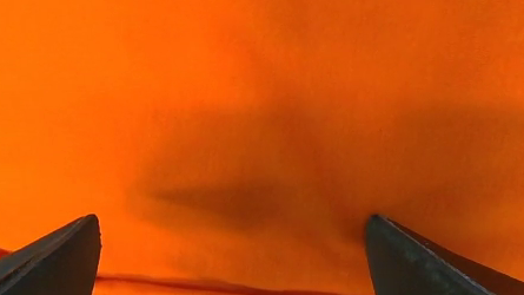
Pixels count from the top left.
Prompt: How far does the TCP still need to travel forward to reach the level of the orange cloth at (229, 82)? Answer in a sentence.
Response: Along the gripper's pointing direction, the orange cloth at (229, 82) lies ahead of the fingertips by 0.029 m.

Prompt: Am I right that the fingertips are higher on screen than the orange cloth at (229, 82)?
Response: No.

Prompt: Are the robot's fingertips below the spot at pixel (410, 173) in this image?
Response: Yes.

